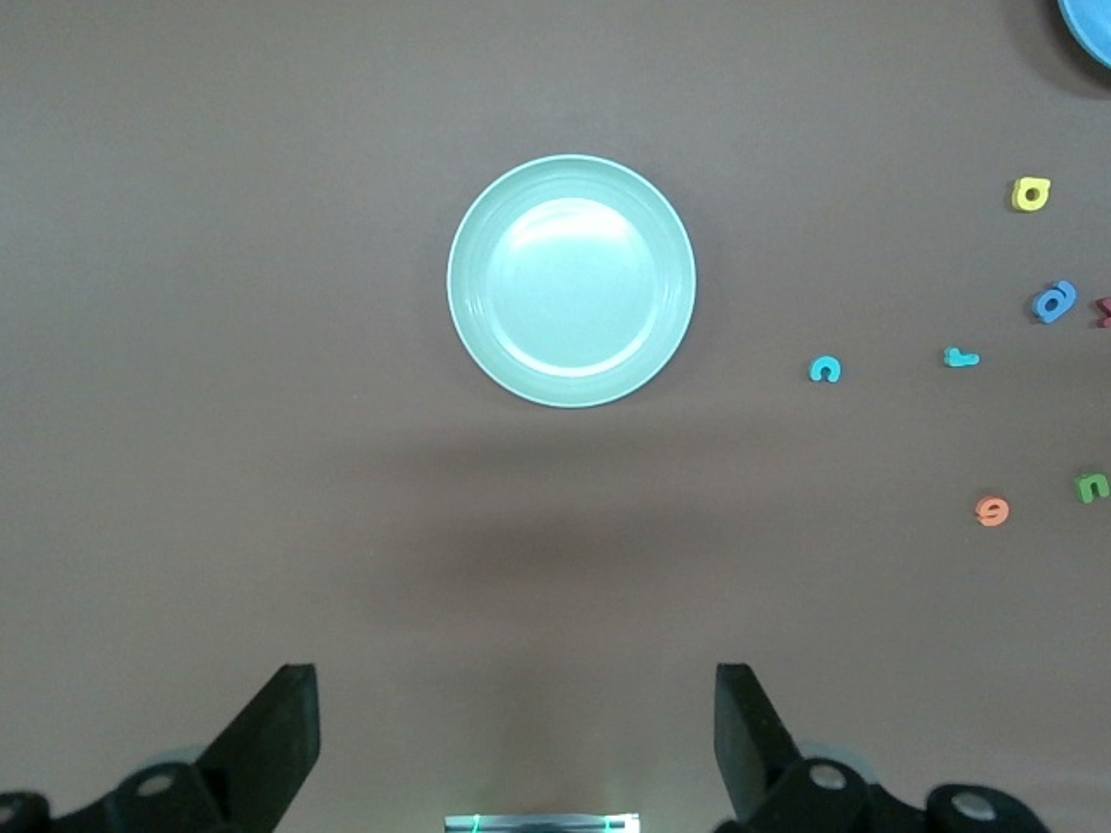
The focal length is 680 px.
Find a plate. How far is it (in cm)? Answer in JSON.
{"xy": [573, 259], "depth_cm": 54.8}
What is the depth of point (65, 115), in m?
0.532
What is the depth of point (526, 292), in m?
0.553
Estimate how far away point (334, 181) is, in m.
0.542
